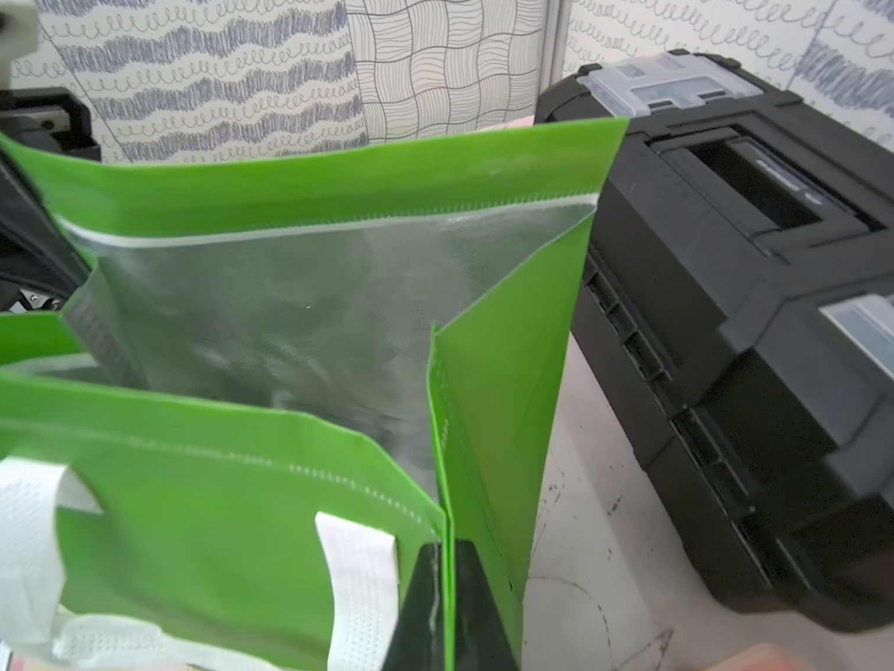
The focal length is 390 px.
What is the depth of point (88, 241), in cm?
12.9
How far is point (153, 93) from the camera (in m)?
0.531
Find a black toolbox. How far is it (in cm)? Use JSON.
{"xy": [794, 315], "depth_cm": 19.0}
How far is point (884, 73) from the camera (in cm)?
31.0
